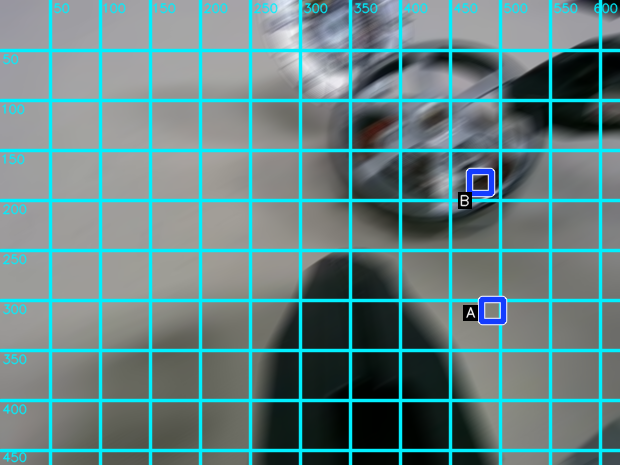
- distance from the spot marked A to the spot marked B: 0.057 m
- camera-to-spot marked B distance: 0.168 m
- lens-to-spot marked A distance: 0.148 m
